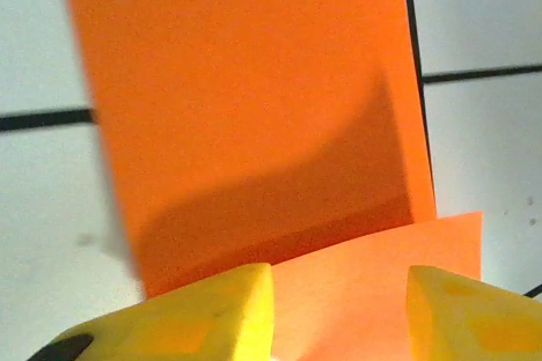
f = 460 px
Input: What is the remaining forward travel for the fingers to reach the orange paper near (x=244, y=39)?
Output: The orange paper near (x=244, y=39) is 54 mm ahead.
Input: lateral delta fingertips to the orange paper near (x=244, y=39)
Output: Probably 26 mm to the left.
